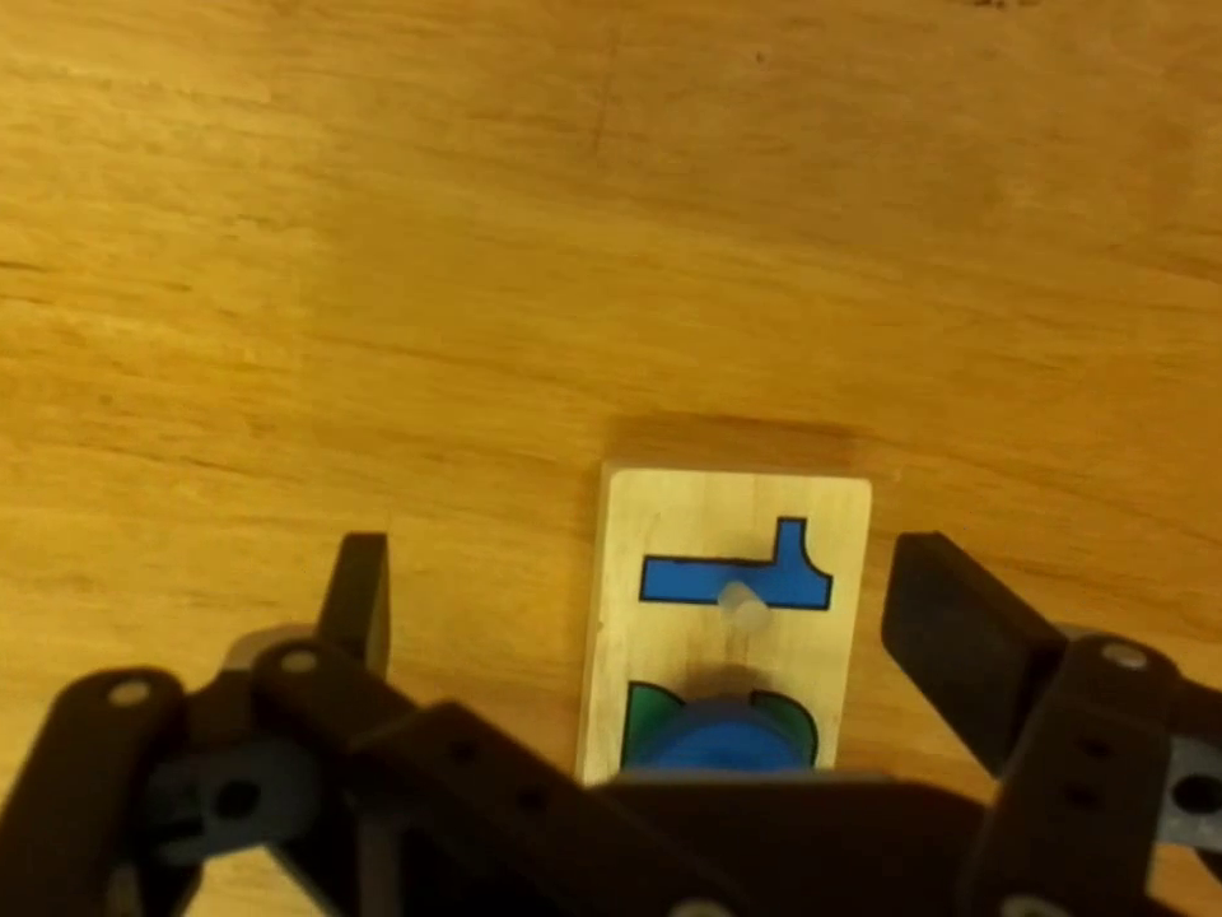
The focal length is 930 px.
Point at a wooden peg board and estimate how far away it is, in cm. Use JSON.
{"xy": [693, 524], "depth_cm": 18.7}
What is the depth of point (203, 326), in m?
0.18
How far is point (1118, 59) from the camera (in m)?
0.18
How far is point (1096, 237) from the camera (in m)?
0.18
